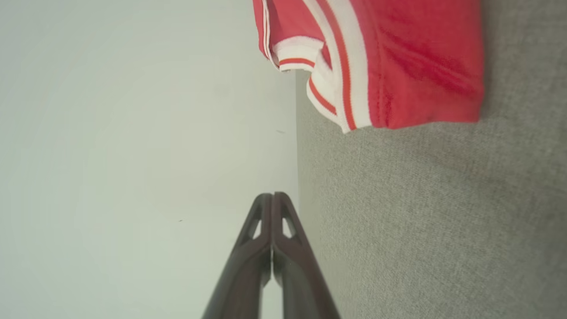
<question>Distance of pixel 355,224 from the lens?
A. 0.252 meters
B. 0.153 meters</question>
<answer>A</answer>
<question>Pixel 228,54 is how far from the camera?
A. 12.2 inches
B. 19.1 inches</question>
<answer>B</answer>
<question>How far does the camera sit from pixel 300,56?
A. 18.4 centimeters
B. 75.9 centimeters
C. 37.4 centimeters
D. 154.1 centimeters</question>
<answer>A</answer>
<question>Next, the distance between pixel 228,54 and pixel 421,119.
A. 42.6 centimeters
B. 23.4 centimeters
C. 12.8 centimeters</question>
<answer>A</answer>
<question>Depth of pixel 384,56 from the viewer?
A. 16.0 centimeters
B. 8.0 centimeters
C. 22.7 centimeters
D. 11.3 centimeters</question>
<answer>D</answer>
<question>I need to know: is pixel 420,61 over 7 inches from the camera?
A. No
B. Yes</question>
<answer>A</answer>
